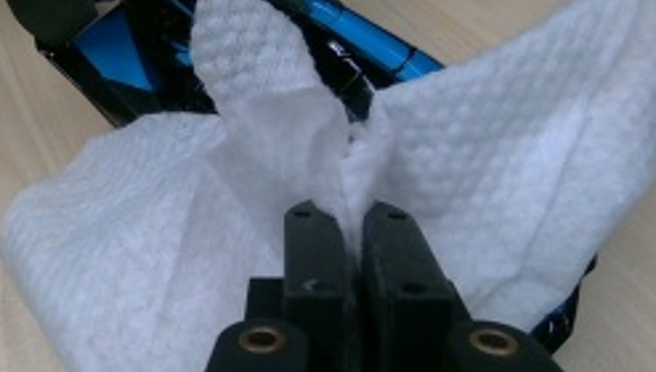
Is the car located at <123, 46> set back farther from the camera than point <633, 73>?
Yes
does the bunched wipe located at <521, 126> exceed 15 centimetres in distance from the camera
No
